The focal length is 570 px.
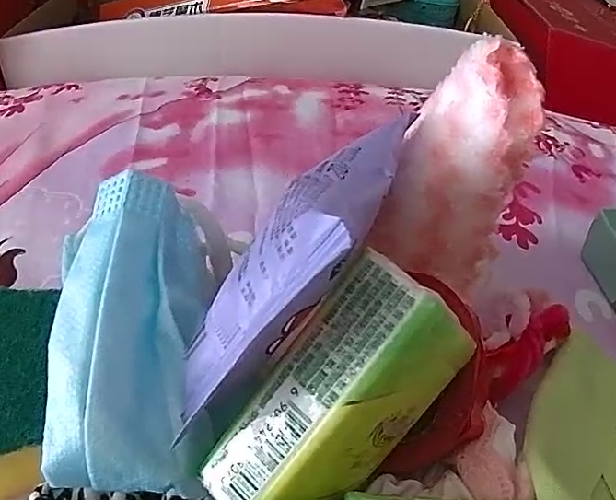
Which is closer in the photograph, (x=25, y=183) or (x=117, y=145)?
(x=25, y=183)

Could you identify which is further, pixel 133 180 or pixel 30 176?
pixel 30 176

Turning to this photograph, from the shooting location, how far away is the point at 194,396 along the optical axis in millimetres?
115

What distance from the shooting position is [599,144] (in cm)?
36.3

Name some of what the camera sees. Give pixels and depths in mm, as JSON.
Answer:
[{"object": "purple packet", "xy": [296, 250], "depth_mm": 97}, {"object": "blue face mask", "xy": [111, 352], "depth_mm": 117}, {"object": "pink fluffy roll", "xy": [470, 131], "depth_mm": 153}]

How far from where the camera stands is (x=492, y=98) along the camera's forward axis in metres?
0.148

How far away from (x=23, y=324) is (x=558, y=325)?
0.625 ft

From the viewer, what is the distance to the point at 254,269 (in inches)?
4.15

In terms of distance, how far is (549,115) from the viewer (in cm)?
38.6

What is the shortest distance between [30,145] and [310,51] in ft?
0.674

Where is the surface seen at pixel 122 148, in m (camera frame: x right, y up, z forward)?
(-0.103, 0.062, 0.308)

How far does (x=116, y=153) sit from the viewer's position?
0.305 metres

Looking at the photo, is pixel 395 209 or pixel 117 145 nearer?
pixel 395 209

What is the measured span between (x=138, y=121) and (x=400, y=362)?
27.4cm

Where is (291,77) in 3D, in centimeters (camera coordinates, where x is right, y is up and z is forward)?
(-1.1, 13.2, 41.7)

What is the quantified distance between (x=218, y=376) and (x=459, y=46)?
369 mm

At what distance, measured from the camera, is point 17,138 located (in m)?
0.326

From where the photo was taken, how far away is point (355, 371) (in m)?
0.109
